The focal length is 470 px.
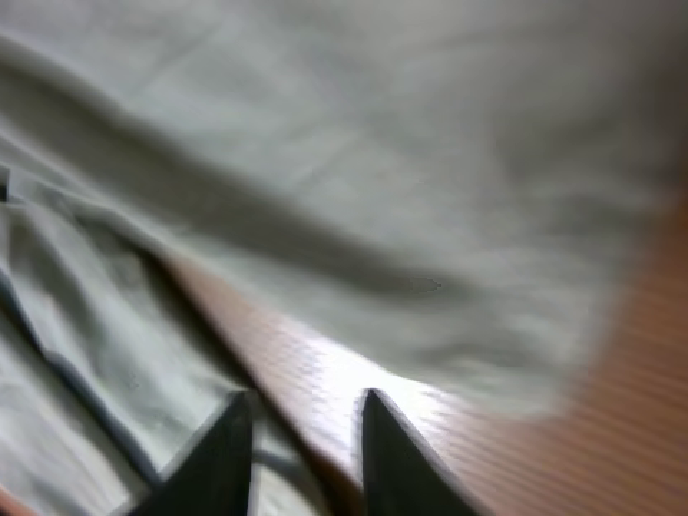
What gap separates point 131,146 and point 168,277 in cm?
5.7

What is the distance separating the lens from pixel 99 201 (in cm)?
20.0

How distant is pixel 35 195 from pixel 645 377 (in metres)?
0.26

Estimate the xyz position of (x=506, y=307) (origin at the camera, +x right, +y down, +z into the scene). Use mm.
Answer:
(50, 15, 150)

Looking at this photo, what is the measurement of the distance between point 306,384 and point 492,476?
7.6 centimetres

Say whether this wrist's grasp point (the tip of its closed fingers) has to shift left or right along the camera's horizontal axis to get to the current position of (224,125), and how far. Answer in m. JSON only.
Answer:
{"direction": "left", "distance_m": 0.036}

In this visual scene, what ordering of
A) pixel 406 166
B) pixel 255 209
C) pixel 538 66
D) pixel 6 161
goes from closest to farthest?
pixel 538 66 < pixel 406 166 < pixel 255 209 < pixel 6 161

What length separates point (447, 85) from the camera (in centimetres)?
13.6

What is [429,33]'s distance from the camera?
13.4 centimetres

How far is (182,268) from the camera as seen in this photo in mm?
194

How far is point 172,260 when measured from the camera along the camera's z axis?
0.19m

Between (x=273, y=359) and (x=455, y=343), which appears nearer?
(x=455, y=343)

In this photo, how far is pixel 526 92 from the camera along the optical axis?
130 mm

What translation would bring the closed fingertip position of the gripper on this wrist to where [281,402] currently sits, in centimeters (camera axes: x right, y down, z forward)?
(-1.9, 2.7, 10.1)

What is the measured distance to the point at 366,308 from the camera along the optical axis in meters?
0.17

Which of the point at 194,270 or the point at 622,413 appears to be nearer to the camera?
the point at 622,413

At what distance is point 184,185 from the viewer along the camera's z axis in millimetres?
180

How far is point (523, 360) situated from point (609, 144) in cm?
6.9

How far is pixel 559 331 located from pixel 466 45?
0.09 m

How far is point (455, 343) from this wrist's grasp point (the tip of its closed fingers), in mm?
79

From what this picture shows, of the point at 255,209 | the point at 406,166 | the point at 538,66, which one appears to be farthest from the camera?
the point at 255,209

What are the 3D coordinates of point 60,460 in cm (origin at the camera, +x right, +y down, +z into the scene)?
(-17.5, 12.6, 27.3)

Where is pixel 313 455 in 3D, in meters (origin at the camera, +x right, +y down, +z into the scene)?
(-0.014, 0.084, 0.198)

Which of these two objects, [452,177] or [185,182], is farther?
[185,182]

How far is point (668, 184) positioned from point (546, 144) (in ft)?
0.10

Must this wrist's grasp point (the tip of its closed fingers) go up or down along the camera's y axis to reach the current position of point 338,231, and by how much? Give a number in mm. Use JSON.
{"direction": "up", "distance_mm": 44}

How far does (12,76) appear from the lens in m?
0.20
